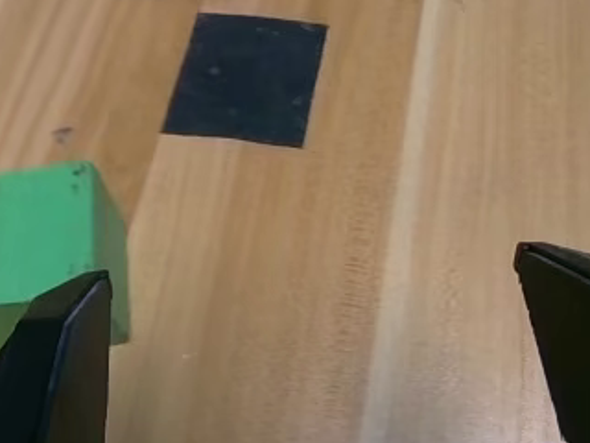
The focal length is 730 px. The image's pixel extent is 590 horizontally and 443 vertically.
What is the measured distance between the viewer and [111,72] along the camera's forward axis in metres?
0.258

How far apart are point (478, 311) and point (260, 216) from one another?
7.0 centimetres

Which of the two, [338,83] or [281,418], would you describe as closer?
[281,418]

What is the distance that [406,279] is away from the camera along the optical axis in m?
0.215

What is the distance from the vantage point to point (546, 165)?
232mm

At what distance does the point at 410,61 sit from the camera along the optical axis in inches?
10.05

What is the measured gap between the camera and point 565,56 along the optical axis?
253mm

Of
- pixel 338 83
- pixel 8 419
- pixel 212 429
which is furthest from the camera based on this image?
pixel 338 83

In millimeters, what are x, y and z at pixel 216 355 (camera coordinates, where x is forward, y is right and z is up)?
(204, -22, -38)

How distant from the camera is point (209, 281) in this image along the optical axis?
21.6 centimetres

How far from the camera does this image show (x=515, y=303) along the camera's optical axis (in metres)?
0.210

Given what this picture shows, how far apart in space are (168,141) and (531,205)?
0.380ft

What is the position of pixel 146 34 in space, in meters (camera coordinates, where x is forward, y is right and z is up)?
(0.267, -0.055, 0.069)

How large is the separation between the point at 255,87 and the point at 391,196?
0.203 ft

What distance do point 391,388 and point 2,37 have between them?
191mm

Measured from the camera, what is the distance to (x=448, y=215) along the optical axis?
0.225 m

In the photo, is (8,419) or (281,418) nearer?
(8,419)

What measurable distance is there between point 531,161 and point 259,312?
0.097m

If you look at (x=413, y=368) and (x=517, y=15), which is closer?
(x=413, y=368)

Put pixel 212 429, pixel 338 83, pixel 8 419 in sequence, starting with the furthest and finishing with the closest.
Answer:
pixel 338 83 → pixel 212 429 → pixel 8 419

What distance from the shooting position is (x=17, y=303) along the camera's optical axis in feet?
0.562

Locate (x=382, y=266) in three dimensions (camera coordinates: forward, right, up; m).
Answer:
(0.217, 0.025, -0.013)

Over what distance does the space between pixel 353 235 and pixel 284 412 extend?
5.8 centimetres
